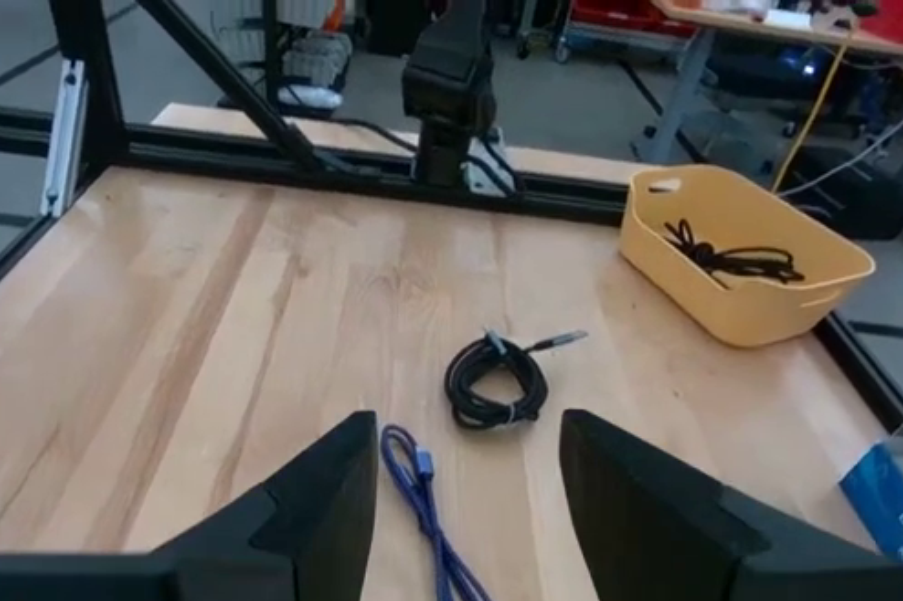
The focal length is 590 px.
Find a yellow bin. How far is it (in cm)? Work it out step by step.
Location: (759, 311)
Edge pixels: (629, 194), (825, 315)
Span in pixels = sqrt((825 - 629)^2 + (315 - 194)^2) = 230 px
Actual span: about 20.0 cm
Depth = focal length * actual span / span in pixels = 590 * 20.0 / 230 = 51.3 cm
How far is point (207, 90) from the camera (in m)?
2.705
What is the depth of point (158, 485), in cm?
34.3
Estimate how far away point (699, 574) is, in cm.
6.3
